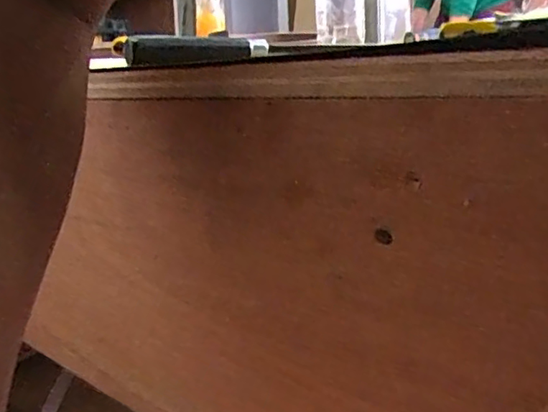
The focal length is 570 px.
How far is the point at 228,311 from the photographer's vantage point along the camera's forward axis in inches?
13.15

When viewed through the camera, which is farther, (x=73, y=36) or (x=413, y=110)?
(x=73, y=36)

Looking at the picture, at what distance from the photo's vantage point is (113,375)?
17.52 inches

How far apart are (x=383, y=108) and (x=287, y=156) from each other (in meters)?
0.06

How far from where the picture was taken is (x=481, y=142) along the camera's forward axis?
0.22 m

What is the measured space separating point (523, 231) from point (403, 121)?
62mm

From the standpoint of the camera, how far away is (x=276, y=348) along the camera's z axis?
1.032 feet

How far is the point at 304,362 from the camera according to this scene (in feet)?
0.99

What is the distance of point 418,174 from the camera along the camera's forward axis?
0.24m

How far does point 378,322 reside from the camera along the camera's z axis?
0.879ft

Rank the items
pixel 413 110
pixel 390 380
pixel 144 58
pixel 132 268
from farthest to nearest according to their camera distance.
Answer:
1. pixel 144 58
2. pixel 132 268
3. pixel 390 380
4. pixel 413 110

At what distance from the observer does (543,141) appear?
8.15 inches

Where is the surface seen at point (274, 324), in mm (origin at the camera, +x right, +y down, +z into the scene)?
(0, 64, 311)

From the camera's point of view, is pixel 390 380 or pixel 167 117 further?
pixel 167 117

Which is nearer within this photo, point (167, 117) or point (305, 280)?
point (305, 280)

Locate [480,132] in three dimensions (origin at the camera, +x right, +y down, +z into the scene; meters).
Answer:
(0.077, -0.027, 0.219)

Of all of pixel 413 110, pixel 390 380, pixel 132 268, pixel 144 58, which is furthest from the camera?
pixel 144 58

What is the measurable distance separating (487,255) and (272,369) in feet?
0.47

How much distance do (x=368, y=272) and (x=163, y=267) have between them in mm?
150

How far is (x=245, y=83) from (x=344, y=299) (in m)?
0.12

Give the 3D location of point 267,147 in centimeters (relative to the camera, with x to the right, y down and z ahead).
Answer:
(-0.3, -3.0, 28.7)

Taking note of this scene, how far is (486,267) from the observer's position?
0.753 feet

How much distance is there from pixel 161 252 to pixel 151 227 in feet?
0.06
